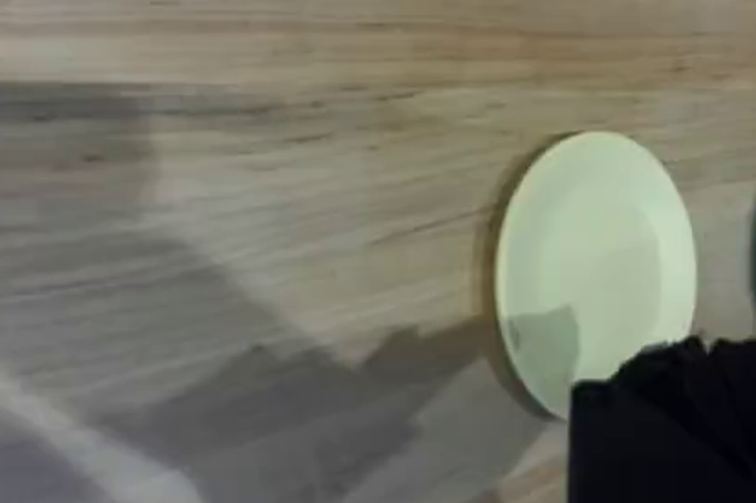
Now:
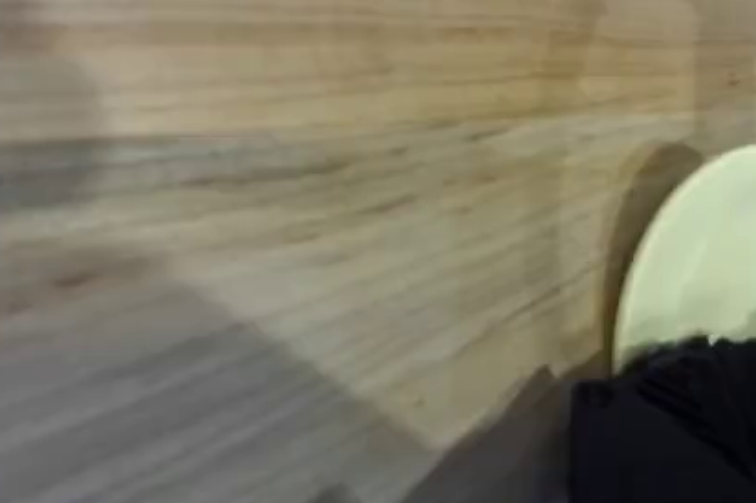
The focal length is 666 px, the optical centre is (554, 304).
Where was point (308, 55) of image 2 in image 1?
[246, 40]
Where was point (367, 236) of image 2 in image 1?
[288, 156]
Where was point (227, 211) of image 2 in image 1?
[187, 130]
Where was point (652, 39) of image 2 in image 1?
[573, 31]
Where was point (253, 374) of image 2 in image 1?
[202, 230]
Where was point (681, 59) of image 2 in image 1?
[610, 47]
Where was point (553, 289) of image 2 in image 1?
[459, 215]
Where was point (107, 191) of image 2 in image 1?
[113, 112]
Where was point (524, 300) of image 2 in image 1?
[429, 219]
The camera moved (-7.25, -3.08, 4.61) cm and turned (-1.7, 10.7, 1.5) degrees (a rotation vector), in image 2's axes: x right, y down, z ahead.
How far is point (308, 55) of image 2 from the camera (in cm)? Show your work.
Same point in image 1: (246, 40)
Lens distortion: small
With the camera's turn undone = (246, 40) rotated by (1.7, -10.7, -1.5) degrees = (65, -5)
Parallax in x = 65 − 308 = -243 px
Pixels from centre = 65 − 554 = -489 px
Depth = (focal length × move right − pixels from centre × move ahead) / parallax = (666 × (-7.25) − (-489) × 4.61) / (-243) = (-4828.5 − (-2254.29)) / (-243) = -2574.21 / (-243) = 10.6 cm
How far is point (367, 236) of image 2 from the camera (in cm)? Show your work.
Same point in image 1: (288, 156)
Lens distortion: small
With the camera's turn undone = (288, 156) rotated by (1.7, -10.7, -1.5) degrees = (123, 128)
Parallax in x = 123 − 367 = -244 px
Pixels from centre = 123 − 554 = -431 px
Depth = (focal length × move right − pixels from centre × move ahead) / parallax = (666 × (-7.25) − (-431) × 4.61) / (-244) = (-4828.5 − (-1986.91)) / (-244) = -2841.59 / (-244) = 11.6 cm
